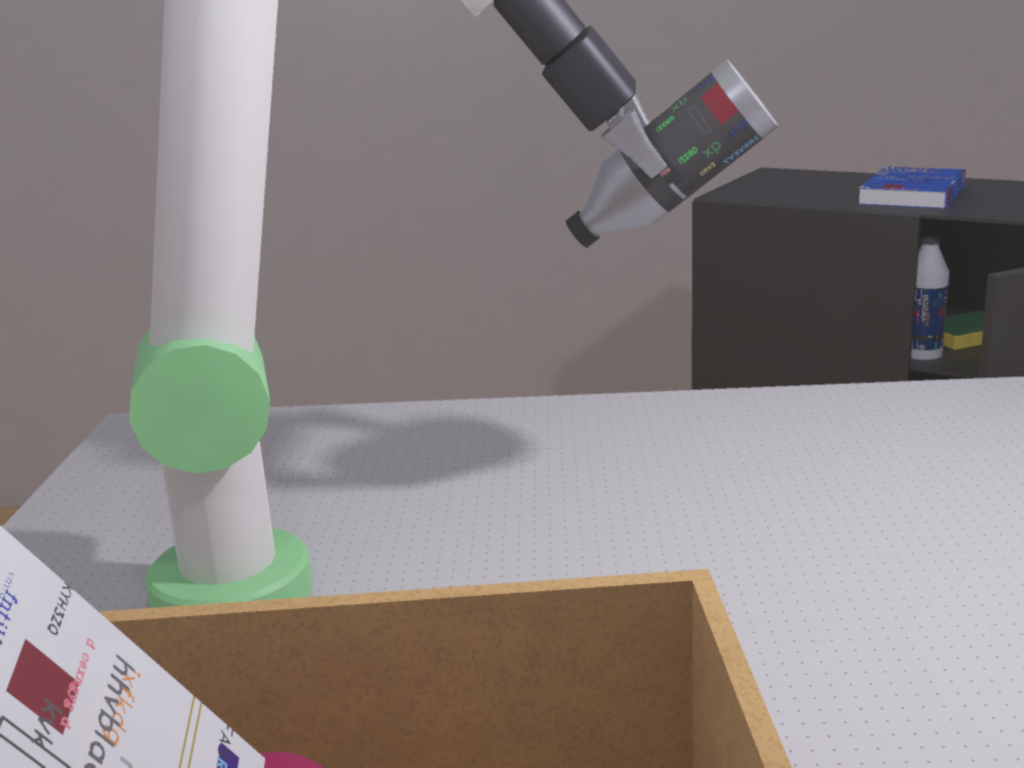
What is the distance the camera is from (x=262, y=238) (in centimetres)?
307.3

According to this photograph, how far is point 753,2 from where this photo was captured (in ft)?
10.319

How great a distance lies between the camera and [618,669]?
2.173 feet

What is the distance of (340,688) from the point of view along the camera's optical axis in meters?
0.658

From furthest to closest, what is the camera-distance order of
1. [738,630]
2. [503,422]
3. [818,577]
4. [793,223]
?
[793,223], [503,422], [818,577], [738,630]

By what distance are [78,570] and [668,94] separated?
2.484 m

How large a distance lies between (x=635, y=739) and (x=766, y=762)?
19.1 centimetres

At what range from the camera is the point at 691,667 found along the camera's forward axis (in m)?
0.664

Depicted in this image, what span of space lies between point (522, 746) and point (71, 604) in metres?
0.295

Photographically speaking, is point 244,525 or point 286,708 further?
point 244,525

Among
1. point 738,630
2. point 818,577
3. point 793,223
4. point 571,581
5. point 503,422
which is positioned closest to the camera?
point 571,581

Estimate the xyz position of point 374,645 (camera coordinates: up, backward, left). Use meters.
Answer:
(-0.147, -0.649, 0.077)

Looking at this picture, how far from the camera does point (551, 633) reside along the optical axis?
2.139ft

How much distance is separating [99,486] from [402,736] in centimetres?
66.8

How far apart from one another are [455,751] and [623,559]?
367mm

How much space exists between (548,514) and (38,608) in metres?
0.673

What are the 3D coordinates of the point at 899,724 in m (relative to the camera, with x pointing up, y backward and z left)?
(-0.231, -0.782, -0.263)

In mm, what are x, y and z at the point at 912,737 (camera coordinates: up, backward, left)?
(-236, -769, -267)

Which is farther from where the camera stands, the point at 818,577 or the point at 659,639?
the point at 818,577

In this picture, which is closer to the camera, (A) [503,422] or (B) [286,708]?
(B) [286,708]

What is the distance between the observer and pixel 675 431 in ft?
4.182

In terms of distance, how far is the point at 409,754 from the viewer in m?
0.676

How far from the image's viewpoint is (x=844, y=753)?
757 mm
